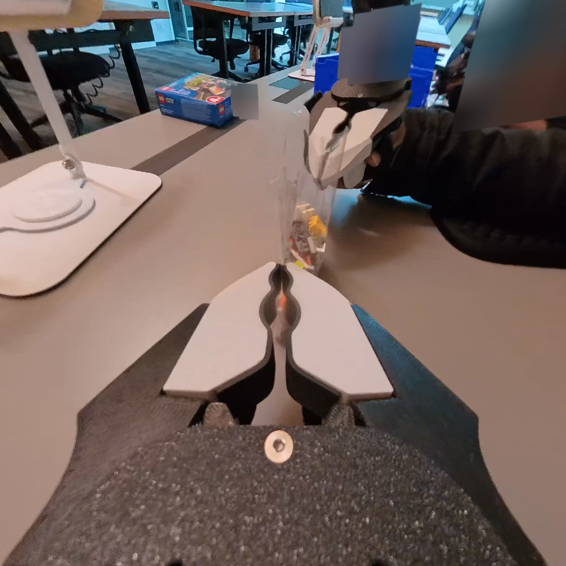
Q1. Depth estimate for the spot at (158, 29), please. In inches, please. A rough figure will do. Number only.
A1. 177

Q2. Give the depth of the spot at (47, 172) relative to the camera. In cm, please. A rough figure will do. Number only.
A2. 32

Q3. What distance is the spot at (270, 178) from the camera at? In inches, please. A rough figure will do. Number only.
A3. 15

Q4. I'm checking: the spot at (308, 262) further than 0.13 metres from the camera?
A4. yep

